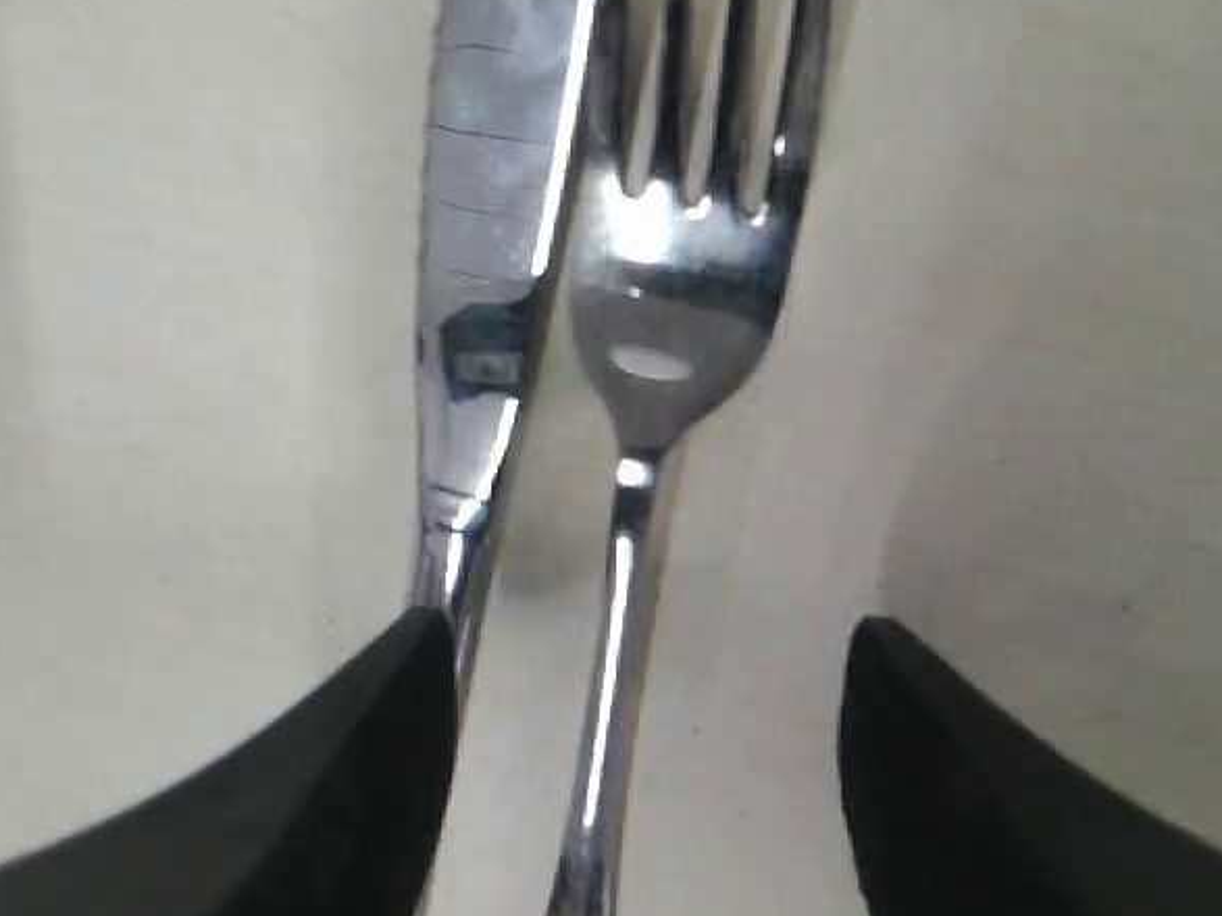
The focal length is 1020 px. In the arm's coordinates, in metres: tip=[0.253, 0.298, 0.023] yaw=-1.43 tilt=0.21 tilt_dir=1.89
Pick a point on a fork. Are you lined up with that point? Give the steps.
Fork: at (702, 92)
Spot straight below the gripper: (664, 612)
Error right in the image ≈ 0.002 m
Error up in the image ≈ 0.068 m
Image right, in the arm's axes = (cos(yaw), sin(yaw)) = (cos(-1.43), sin(-1.43)) = (0.140, -0.990)
Image up, in the arm's axes = (-sin(yaw), cos(yaw)) = (0.990, 0.140)
Move = error right × image right + error up × image up = 0.002 × (0.140, -0.990) + 0.068 × (0.990, 0.140) = (0.068, 0.008) m
New position = tip + move = (0.253, 0.298) + (0.068, 0.008) = (0.321, 0.306) m
Distance to move = √(0.068² + 0.008²) = 0.068 m
Lined up (within 0.02 m)? 0.068 ≥ 0.02, so no
